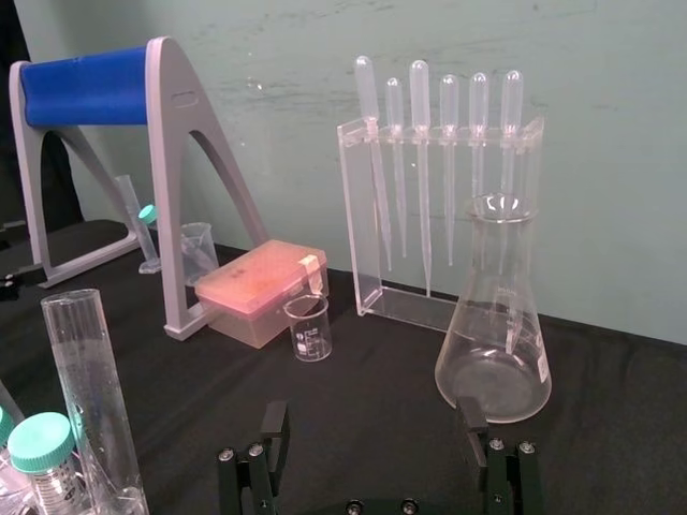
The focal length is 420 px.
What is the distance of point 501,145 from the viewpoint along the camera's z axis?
0.312m

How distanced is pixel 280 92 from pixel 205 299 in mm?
511

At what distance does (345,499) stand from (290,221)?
2.344 ft

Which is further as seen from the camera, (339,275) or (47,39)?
(47,39)

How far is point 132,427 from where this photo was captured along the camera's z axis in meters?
0.337

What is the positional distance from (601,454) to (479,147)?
0.750 feet

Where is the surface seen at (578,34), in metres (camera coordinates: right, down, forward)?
(0.275, -0.274, 0.499)

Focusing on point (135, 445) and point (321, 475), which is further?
point (135, 445)

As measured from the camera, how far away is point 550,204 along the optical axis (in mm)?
600

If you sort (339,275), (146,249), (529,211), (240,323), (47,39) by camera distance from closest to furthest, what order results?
(529,211) < (240,323) < (339,275) < (146,249) < (47,39)

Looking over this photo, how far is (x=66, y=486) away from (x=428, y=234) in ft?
1.020

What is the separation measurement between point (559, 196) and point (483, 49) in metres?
0.227

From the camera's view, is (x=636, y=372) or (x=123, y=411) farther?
(x=636, y=372)

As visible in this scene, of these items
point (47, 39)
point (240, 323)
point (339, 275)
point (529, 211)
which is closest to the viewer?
point (529, 211)

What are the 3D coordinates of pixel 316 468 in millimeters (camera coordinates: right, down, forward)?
(-21, 139, 285)

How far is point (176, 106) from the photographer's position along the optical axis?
0.384 meters

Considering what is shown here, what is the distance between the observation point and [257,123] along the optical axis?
0.854 meters

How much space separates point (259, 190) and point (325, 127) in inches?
9.67

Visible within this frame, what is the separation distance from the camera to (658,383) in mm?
314

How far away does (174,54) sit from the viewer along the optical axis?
372 millimetres

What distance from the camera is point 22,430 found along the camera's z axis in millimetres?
171

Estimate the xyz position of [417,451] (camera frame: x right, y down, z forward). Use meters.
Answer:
(0.047, 0.128, 0.288)

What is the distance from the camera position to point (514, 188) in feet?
1.081
